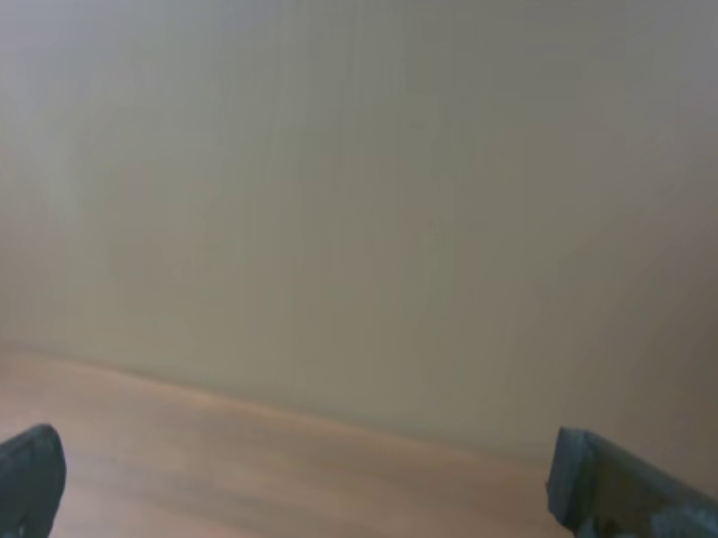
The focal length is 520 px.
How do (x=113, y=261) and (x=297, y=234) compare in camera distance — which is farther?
(x=113, y=261)

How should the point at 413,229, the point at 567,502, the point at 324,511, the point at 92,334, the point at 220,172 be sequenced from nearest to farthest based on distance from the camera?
the point at 567,502
the point at 324,511
the point at 413,229
the point at 220,172
the point at 92,334

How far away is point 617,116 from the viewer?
1.846ft

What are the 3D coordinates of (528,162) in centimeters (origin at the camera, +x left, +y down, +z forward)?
(-18.8, -12.0, 59.3)

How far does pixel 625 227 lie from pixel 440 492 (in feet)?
1.17

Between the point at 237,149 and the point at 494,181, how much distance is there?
32.7 cm

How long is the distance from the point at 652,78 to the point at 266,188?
1.471 ft

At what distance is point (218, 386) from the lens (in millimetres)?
765

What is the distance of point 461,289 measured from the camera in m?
0.65

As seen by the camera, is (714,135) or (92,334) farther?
(92,334)

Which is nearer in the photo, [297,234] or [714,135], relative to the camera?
[714,135]

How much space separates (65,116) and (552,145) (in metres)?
0.66

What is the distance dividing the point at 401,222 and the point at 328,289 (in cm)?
13.3

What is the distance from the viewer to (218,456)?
613mm

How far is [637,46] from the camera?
0.54 metres

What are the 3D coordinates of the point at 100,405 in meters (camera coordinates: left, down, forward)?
(0.363, 0.192, 0.695)

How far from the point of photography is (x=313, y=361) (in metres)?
0.72

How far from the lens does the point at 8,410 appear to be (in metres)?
0.66

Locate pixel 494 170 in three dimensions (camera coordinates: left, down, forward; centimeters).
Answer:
(-15.4, -11.3, 60.3)

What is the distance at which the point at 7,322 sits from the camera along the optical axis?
843mm

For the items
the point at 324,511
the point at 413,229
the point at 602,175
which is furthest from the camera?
the point at 413,229

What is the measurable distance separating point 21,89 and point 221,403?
556mm

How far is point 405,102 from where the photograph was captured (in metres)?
0.61
